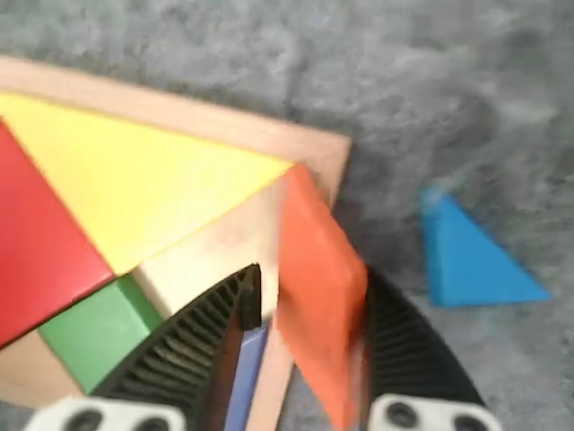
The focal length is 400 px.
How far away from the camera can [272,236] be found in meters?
0.126

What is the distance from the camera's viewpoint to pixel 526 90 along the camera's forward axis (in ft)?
0.373

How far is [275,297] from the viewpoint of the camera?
0.428ft

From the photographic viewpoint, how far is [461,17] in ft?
0.366

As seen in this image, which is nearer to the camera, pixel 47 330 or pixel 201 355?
pixel 201 355

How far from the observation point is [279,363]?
13.2 cm

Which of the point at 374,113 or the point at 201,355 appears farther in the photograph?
the point at 374,113

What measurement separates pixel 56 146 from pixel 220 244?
5.9cm

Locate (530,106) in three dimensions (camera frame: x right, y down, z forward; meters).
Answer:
(0.066, -0.031, 0.115)

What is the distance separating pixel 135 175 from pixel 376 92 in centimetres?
7.7

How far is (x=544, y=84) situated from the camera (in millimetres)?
113

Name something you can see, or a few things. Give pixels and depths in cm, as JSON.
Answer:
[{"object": "wooden tray", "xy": [180, 109], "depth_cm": 11.8}, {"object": "yellow triangle", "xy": [153, 180], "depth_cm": 12.4}, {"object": "light blue triangle", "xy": [466, 260], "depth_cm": 11.6}]

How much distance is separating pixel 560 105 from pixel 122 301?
0.476ft

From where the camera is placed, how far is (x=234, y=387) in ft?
0.445

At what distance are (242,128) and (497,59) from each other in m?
0.074

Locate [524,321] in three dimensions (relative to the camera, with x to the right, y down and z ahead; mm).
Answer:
(72, 33, 128)

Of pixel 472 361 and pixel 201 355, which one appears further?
pixel 472 361

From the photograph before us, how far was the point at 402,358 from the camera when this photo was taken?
88 mm
